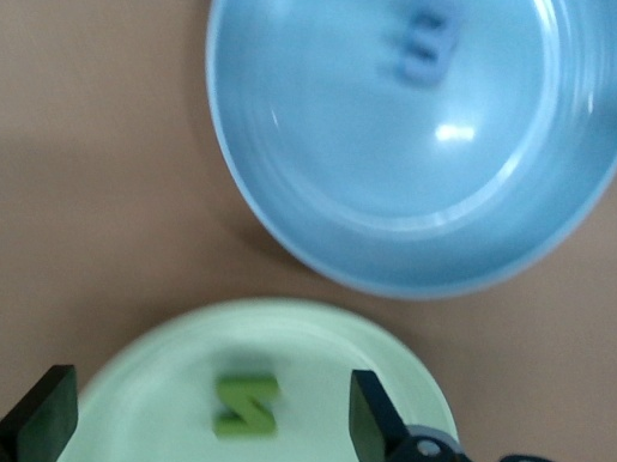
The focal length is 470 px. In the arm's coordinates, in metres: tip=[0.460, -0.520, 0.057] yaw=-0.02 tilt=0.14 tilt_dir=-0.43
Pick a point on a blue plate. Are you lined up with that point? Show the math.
Blue plate: at (411, 181)
Going straight down, the gripper lands at: (206, 328)
Offset right in the picture ≈ 0.102 m
Offset up in the picture ≈ 0.068 m
Picture right, in the arm's axes = (cos(yaw), sin(yaw)) = (cos(-0.02), sin(-0.02)) = (1.000, -0.020)
Picture up, in the arm's axes = (-sin(yaw), cos(yaw)) = (0.020, 1.000)
Move = offset right × picture right + offset up × picture up = 0.102 × (1.000, -0.020) + 0.068 × (0.020, 1.000) = (0.103, 0.066) m
Target = tip + move = (0.460, -0.520) + (0.103, 0.066) = (0.563, -0.454) m
Distance to move = √(0.103² + 0.066²) = 0.122 m
Lined up (within 0.02 m)? 0.122 ≥ 0.02, so no
